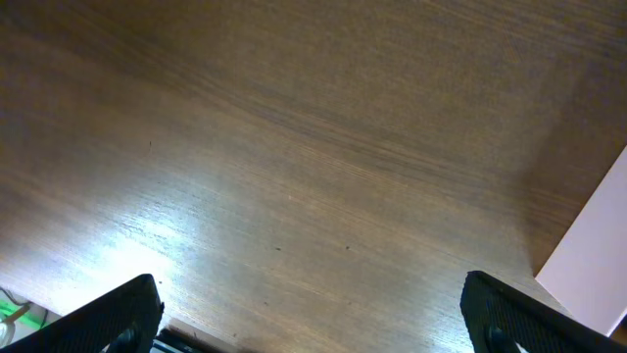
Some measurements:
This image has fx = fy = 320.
### Estimate how far the spot at column 285, row 204 lies from the spot at column 29, row 232 in the physical scene.
39.4 centimeters.

### Length of the straight line joining the spot at column 421, row 63 and the spot at column 353, row 244?
21.3 centimeters.

### Tell me the distance from the viewpoint to the spot at column 421, row 63.
32.8 centimeters.

### how far away is the spot at column 411, row 261 from the spot at column 538, row 231
13.5 centimeters.

### For this image, determine the depth of the spot at column 589, row 203.
31.7 centimeters.

### Work out how far the spot at column 411, row 261 is from the camera's viewpoint.
36.4 centimeters.

### Please determine whether the spot at column 29, row 232 is closer to the camera than the spot at column 353, row 244.
No.

